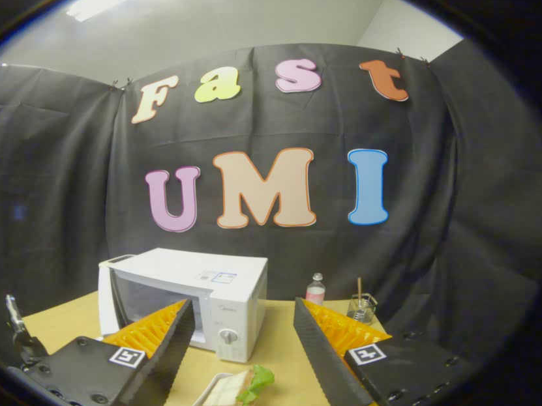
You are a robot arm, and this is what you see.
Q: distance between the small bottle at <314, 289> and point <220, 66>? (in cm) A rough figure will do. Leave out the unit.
113
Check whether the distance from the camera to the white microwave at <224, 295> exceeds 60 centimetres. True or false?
false
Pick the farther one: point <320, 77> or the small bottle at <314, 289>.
point <320, 77>
